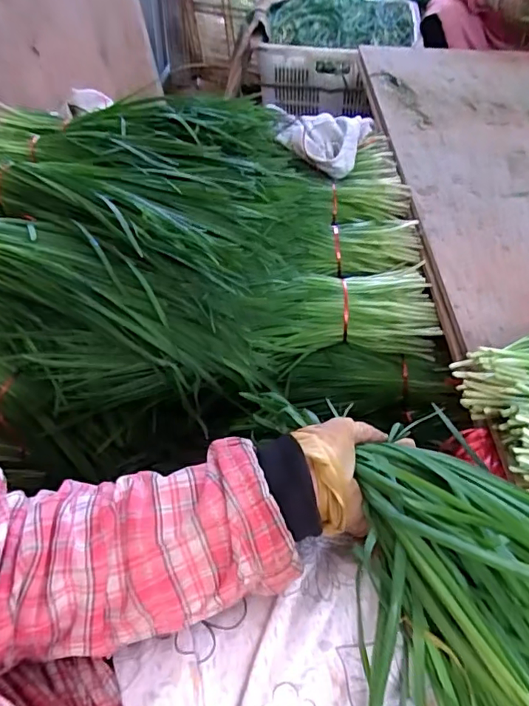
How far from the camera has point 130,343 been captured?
0.609 metres

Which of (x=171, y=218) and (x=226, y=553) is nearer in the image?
(x=226, y=553)

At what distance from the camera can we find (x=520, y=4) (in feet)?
4.298

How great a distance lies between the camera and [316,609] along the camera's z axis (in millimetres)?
326

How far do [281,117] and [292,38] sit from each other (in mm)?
698

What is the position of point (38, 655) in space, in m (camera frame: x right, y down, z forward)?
(-0.134, 0.180, 0.316)

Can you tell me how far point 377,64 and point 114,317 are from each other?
1084 mm

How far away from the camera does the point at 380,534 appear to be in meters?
0.319

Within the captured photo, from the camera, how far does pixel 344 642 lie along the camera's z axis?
315 mm

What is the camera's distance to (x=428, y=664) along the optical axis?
28.7cm

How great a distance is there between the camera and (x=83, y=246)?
61.6 centimetres

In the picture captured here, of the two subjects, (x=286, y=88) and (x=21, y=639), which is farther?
(x=286, y=88)

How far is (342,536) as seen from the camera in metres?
0.369

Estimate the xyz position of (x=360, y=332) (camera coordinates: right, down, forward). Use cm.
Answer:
(12.1, -2.6, 64.0)

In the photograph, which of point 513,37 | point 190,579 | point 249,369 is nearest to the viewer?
point 190,579

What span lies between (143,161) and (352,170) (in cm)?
32.5

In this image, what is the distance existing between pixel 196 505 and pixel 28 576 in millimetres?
94

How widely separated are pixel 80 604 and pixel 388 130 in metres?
0.897

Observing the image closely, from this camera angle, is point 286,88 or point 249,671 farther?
point 286,88

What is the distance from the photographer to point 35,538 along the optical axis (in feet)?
0.953

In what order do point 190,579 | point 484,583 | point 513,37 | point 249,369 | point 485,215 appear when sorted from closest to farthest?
point 484,583 < point 190,579 < point 249,369 < point 485,215 < point 513,37

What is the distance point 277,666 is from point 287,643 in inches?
0.53

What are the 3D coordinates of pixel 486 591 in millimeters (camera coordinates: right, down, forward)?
(118, 126, 268)
